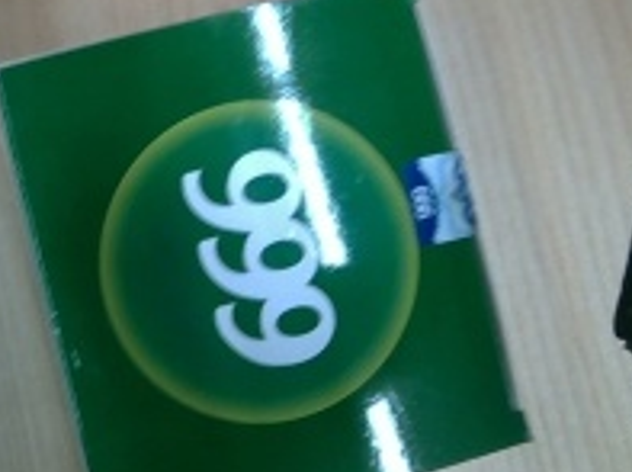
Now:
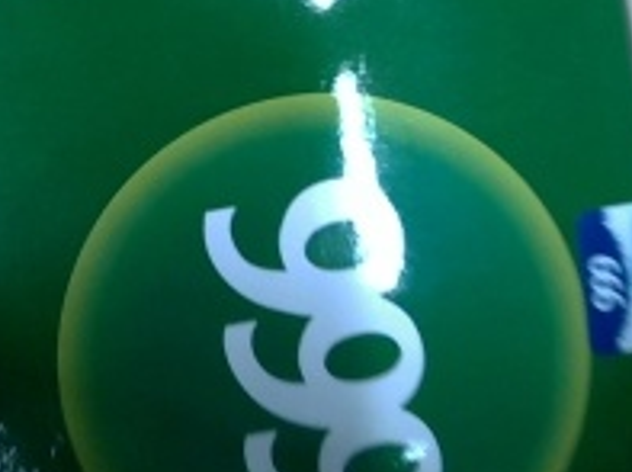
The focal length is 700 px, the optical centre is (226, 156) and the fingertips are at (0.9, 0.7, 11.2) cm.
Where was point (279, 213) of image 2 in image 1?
[226, 172]
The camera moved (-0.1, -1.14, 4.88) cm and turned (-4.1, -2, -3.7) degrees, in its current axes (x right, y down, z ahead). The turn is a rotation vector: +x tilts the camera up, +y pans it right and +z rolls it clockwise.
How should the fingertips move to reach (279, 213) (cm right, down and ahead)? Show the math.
Match in image 1: (226, 172)
Lens distortion: small
Corrected for the turn = (226, 172) rotated by (4.1, 2, 3.7) degrees = (251, 123)
Shift in y = 123 - 213 = -90 px
Pixels from centre = 123 - 156 = -33 px
Depth = (focal length * move down - pixels from centre * move ahead) / shift = (700 * (-1.14) - (-33) * 4.88) / (-90) = (-798 - (-161.04)) / (-90) = -636.96 / (-90) = 7.1 cm
Right of the camera = (x - centre x) * depth / focal length = (279 - 226) * 7.1 / 700 = 0.5 cm
Down from the camera = (y - centre y) * depth / focal length = (213 - 156) * 7.1 / 700 = 0.6 cm
From the fingertips = (right, down, depth) - fingertips = (0.5, 0.6, 7.1) - (0.9, 0.7, 11.2) = (-0.4, -0.1, -4.1) cm
Would the fingertips close on that exact spot? maybe
